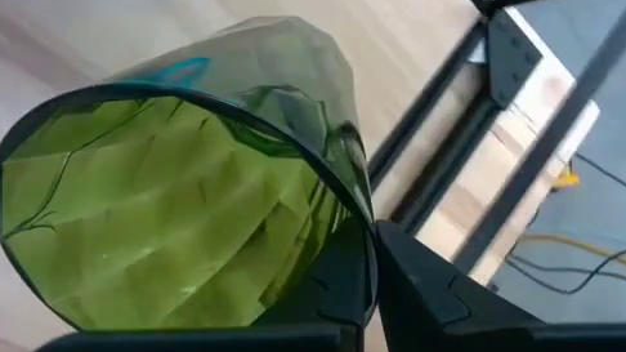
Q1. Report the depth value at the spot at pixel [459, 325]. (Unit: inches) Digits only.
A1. 2.3

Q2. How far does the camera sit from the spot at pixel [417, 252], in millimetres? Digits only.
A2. 85

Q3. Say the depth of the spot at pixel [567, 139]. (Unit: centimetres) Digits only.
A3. 40.2

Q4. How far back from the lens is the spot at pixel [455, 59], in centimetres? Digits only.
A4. 34.2

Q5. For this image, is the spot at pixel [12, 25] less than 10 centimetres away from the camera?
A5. No.

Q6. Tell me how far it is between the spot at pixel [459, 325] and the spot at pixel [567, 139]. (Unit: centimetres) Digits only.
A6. 42.0

